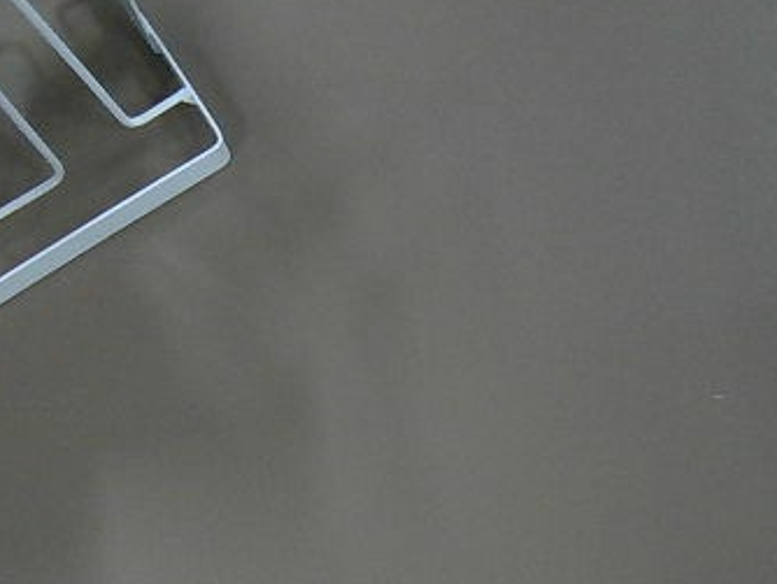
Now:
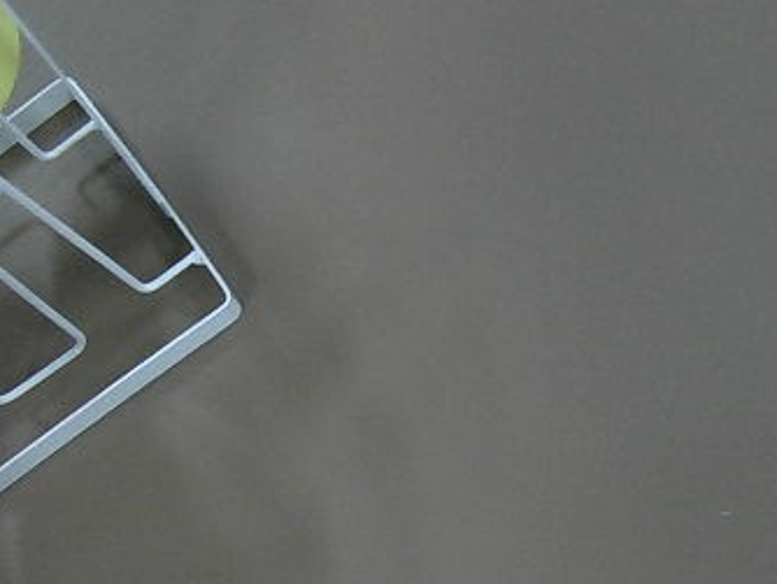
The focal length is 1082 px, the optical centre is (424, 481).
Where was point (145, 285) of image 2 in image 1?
[130, 118]
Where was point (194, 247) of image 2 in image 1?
[183, 84]
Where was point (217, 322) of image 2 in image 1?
[205, 165]
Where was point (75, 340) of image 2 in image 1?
[53, 171]
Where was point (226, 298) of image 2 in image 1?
[216, 141]
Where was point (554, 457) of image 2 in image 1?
[548, 331]
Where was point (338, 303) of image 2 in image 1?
[334, 157]
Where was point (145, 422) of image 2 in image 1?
[123, 265]
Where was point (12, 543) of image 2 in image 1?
out of view
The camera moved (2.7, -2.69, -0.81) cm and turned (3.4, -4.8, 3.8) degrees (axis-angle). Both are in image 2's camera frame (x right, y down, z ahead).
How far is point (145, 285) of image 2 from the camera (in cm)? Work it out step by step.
Same point in image 1: (130, 118)
Lens distortion: small
Corrected for the turn = (130, 118) rotated by (-3.4, 4.8, -3.8) degrees = (209, 211)
Shift in y = 211 - 285 = -74 px
Pixels from centre = 211 - 481 = -270 px
Depth = (focal length * move down - pixels from centre * move ahead) / shift = (1082 * (-2.69) - (-270) * (-0.81)) / (-74) = (-2910.58 - 218.7) / (-74) = -3129.28 / (-74) = 42.3 cm
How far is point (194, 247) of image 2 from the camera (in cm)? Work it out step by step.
Same point in image 1: (183, 84)
Lens distortion: small
Corrected for the turn = (183, 84) rotated by (-3.4, 4.8, -3.8) degrees = (258, 174)
Shift in y = 174 - 247 = -73 px
Pixels from centre = 174 - 481 = -307 px
Depth = (focal length * move down - pixels from centre * move ahead) / shift = (1082 * (-2.69) - (-307) * (-0.81)) / (-73) = (-2910.58 - 248.67) / (-73) = -3159.25 / (-73) = 43.3 cm
